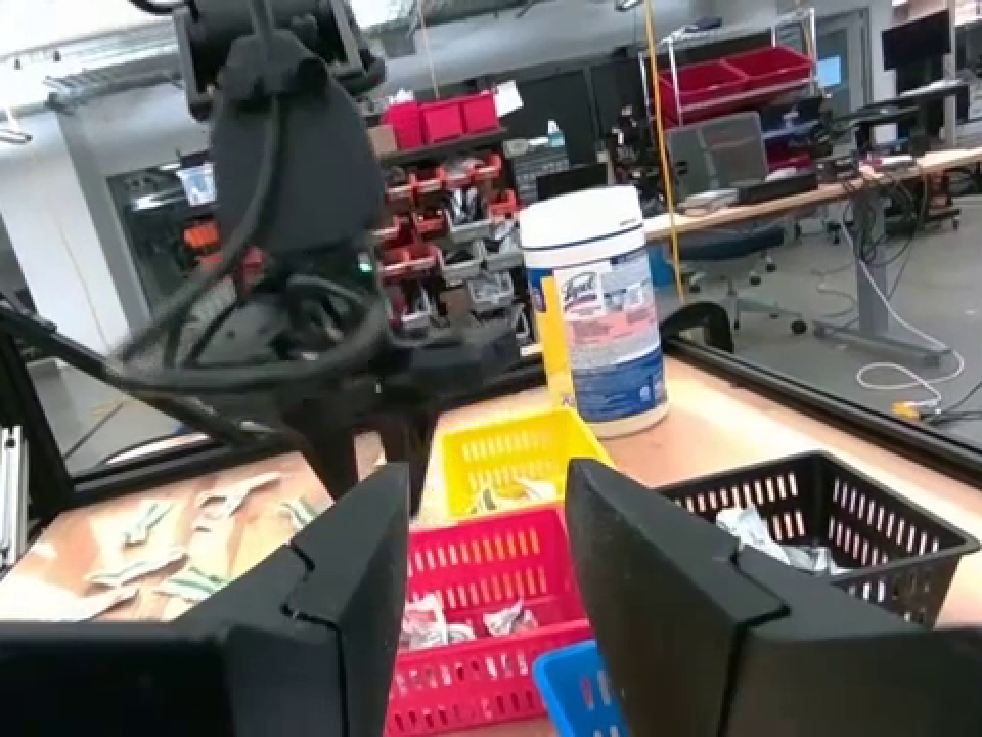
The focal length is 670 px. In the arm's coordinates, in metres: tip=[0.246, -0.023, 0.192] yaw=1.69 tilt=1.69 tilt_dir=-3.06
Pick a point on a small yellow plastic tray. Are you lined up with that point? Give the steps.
Small yellow plastic tray: at (514, 449)
Spot straight below the gripper: below the image
Offset right in the image ≈ 0.032 m
Offset up in the image ≈ 0.399 m
Image right, in the arm's axes = (cos(yaw), sin(yaw)) = (cos(1.69), sin(1.69)) = (-0.119, 0.993)
Image up, in the arm's axes = (-sin(yaw), cos(yaw)) = (-0.993, -0.119)
Move = offset right × image right + offset up × image up = 0.032 × (-0.119, 0.993) + 0.399 × (-0.993, -0.119) = (-0.400, -0.016) m
New position = tip + move = (0.246, -0.023) + (-0.400, -0.016) = (-0.154, -0.039) m
Distance to move = √((-0.400)² + (-0.016)²) = 0.400 m
Lined up (within 0.02 m)? 0.400 ≥ 0.02, so no
